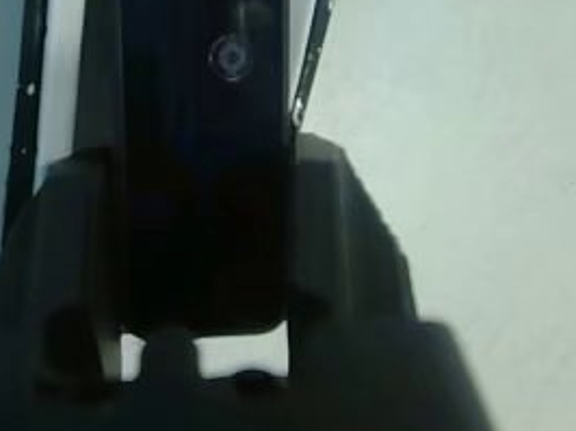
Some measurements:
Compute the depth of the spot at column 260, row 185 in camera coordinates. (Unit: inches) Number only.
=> 4.1
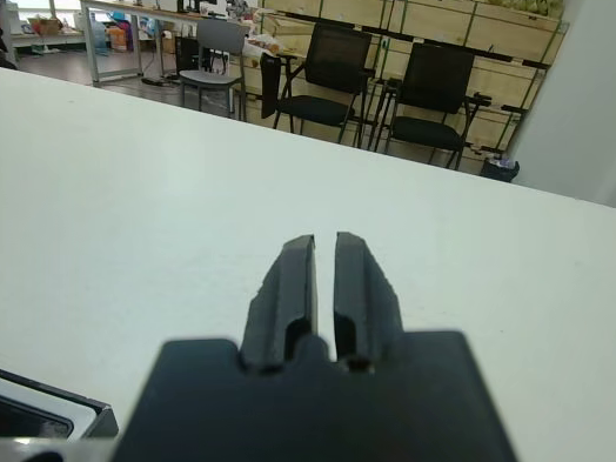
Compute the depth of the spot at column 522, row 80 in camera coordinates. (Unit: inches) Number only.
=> 101.4
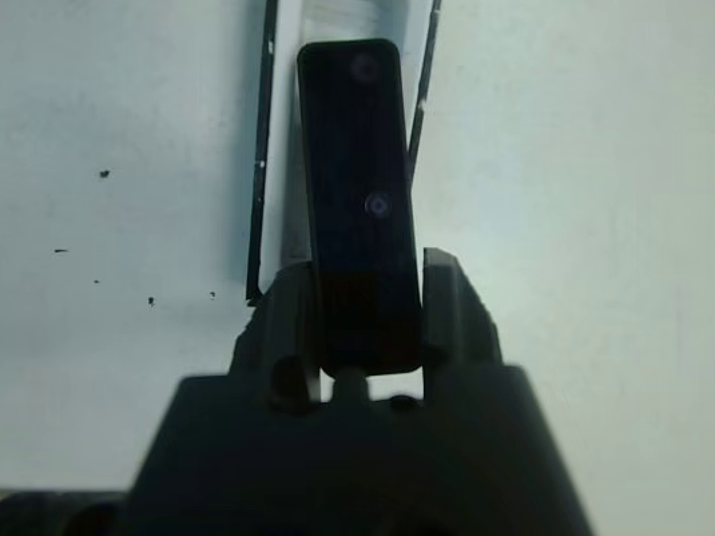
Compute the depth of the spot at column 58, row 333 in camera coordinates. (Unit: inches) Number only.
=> 5.5
